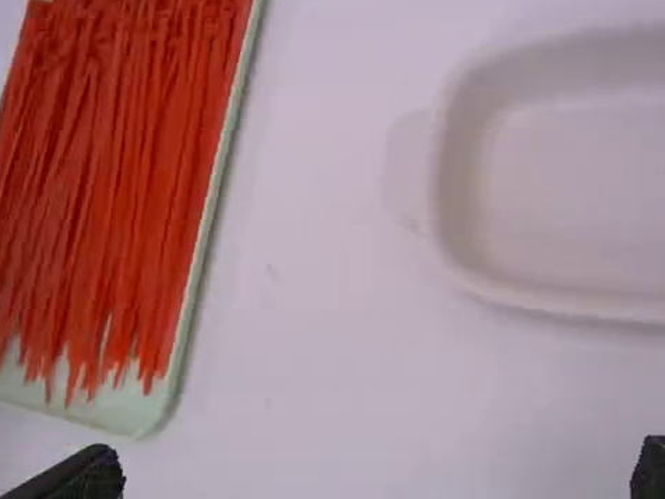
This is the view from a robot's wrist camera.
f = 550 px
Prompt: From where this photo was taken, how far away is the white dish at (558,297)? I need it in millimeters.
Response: 236

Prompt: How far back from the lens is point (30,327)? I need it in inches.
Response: 17.2

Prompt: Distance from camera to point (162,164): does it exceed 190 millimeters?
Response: Yes.

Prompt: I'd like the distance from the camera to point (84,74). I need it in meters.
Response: 0.473

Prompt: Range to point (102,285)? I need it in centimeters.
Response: 40.6

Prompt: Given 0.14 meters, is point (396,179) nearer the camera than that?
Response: No.

